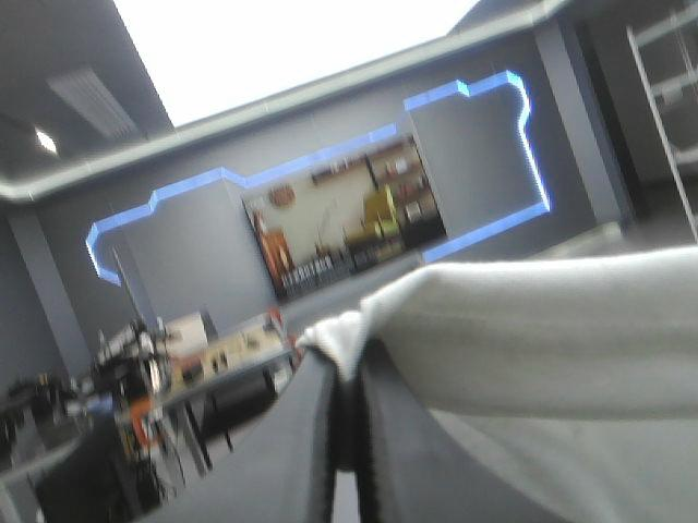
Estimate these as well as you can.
Operator: What depth would a depth sensor at the camera report for the point at (538, 245)? Give it in cm.
Robot: 471 centimeters
Operator: From where this photo was taken, how far away is the point at (158, 378)? Give it in cm.
Robot: 270 centimeters
Operator: distance from camera to the point at (207, 259)? Give it in cm.
Robot: 447 centimeters
Operator: Checking: how far is the point at (394, 263) from the point at (611, 173)? Give it in cm.
Robot: 196 centimeters
Operator: From the camera, how far is the point at (89, 264)? Give it in cm.
Robot: 436 centimeters
